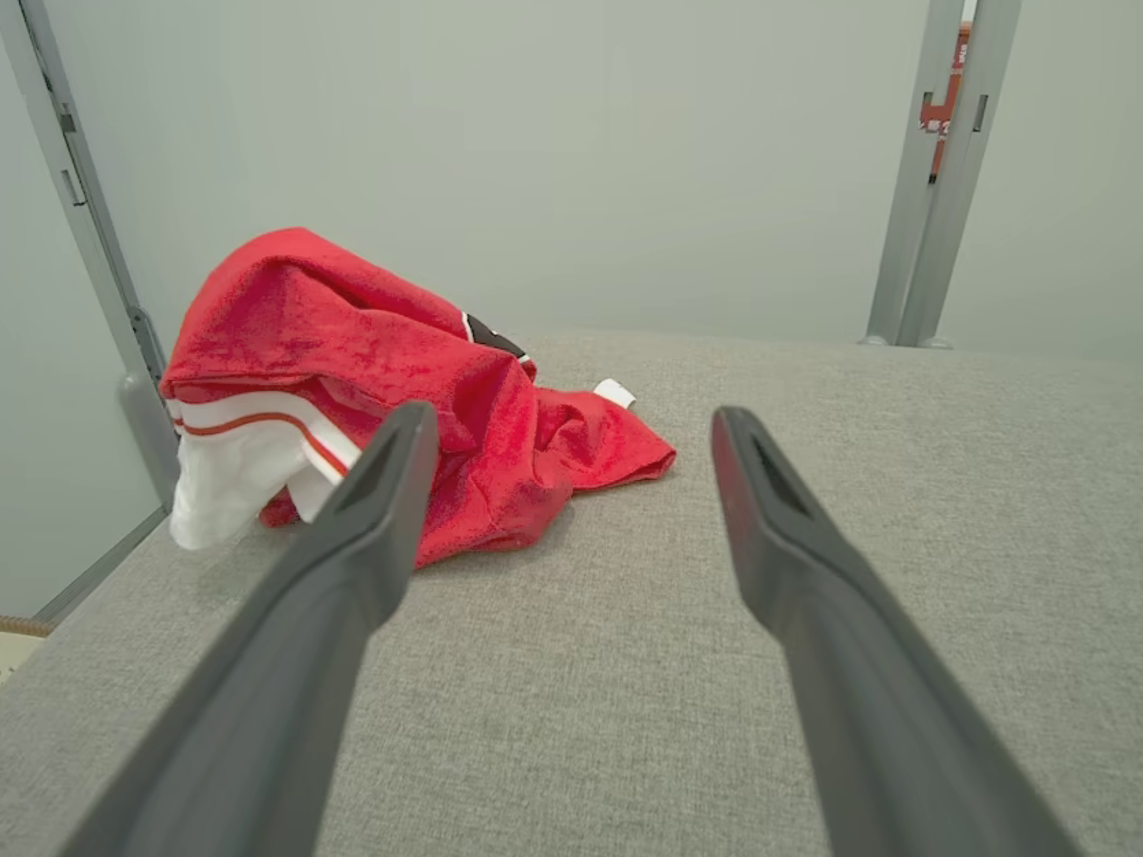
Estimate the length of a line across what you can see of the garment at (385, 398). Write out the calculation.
Actual span ≈ 21.7 cm
Endpoints: (162, 382), (637, 418)
Span in the image = √((637 - 162)² + (418 - 382)²) = 476 px
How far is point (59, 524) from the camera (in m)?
0.661
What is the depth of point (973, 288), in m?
0.724
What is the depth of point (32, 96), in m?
0.592
